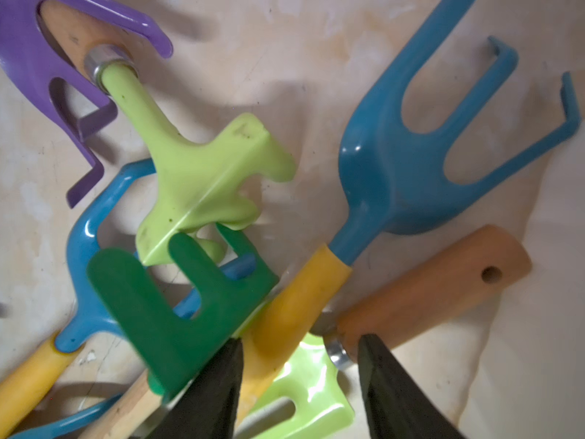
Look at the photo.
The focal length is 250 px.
**Question:** Distance of pixel (x=253, y=301) from the lens?
**Answer:** Roughly 0.102 metres.

**Question:** If you stretched a string from pixel (x=333, y=243) straight to pixel (x=253, y=301), how long would it be?
**Answer:** Roughly 0.041 metres.

**Question:** Give me the range from the camera to pixel (x=123, y=400).
**Answer:** Roughly 0.129 metres.

**Question:** I'm trying to tell which is farther from the camera, pixel (x=333, y=243) or pixel (x=62, y=110).
**Answer:** Pixel (x=62, y=110).

**Question:** Pixel (x=494, y=260) or pixel (x=305, y=235), farther from camera?
**Answer:** Pixel (x=305, y=235).

